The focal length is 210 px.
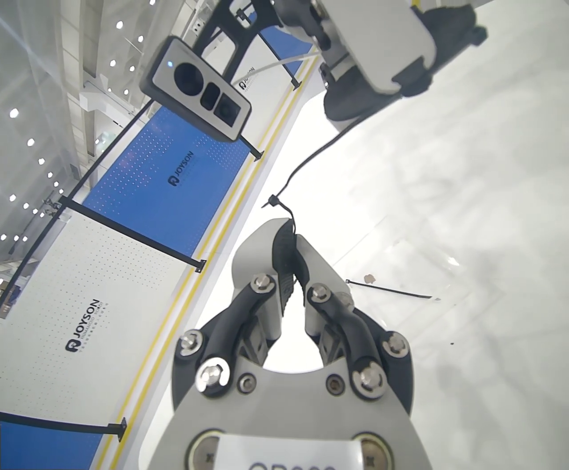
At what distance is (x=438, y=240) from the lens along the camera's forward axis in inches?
8.60

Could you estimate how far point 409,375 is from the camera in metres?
0.066

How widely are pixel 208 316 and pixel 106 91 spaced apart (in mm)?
5375

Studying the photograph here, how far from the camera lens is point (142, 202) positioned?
177.9 cm

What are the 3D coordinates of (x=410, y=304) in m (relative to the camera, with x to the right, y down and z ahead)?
(0.121, 0.068, 0.207)

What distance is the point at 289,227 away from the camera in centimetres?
11.8

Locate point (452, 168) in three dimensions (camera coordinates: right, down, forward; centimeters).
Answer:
(19.4, -8.0, 24.4)

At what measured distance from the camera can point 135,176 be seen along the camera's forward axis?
174.2 centimetres

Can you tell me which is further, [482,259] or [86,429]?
[86,429]

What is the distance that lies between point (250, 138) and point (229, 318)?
281.4cm

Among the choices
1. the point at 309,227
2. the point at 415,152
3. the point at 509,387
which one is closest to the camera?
the point at 509,387

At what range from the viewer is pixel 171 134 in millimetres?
1927

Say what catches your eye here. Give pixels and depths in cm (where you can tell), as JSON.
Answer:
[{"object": "loose zip tie", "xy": [409, 294]}, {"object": "small pale scrap", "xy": [369, 279], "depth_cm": 24.8}]

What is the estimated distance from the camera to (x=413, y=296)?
20.9 centimetres

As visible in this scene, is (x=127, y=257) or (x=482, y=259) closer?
(x=482, y=259)

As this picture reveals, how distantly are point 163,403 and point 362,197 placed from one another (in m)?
0.522

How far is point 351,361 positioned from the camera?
0.208ft

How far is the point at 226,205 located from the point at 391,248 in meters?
2.267
